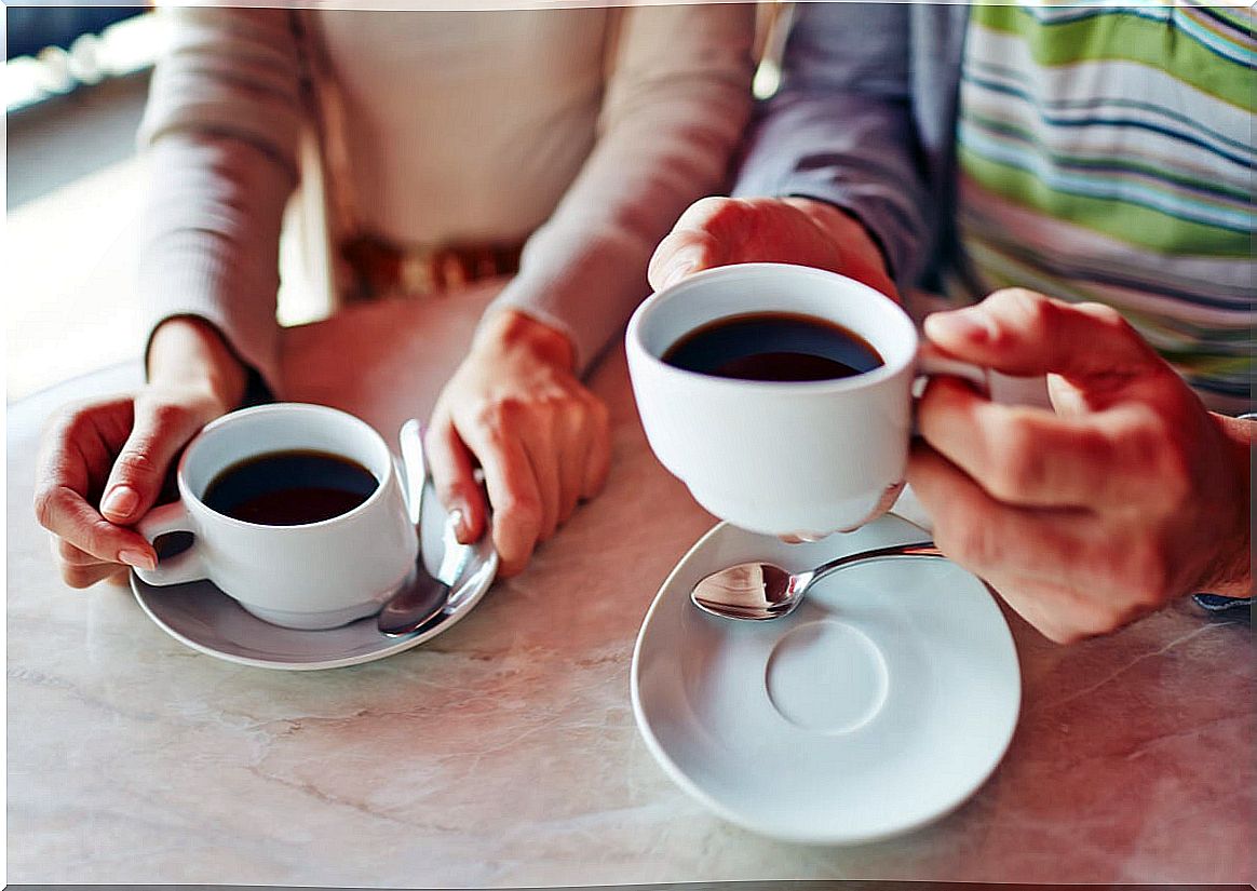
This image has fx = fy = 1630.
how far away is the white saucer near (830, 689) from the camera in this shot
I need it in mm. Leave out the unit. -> 585
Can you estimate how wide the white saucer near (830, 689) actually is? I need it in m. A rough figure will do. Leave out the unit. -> 0.14
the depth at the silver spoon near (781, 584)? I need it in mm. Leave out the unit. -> 616
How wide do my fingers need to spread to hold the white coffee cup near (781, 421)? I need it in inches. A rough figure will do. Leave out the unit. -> 3
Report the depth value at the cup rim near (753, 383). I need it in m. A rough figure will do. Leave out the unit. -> 0.48
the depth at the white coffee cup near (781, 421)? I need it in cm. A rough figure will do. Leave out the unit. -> 48
